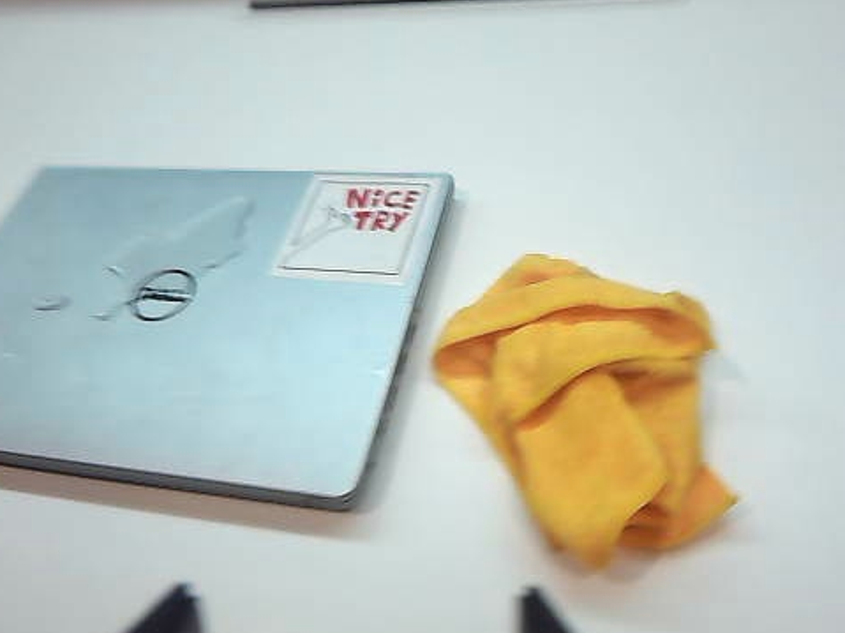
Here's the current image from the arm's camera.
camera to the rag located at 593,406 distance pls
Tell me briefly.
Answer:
The camera is separated from the rag located at 593,406 by 0.376 metres.
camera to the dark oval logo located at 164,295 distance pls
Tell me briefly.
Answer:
The camera is separated from the dark oval logo located at 164,295 by 0.495 metres.
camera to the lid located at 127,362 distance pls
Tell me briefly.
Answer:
The camera is separated from the lid located at 127,362 by 0.467 metres.
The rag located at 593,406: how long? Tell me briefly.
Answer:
End to end, the rag located at 593,406 spans about 0.176 metres.
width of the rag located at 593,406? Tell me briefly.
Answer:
The rag located at 593,406 has a width of 0.120 metres.
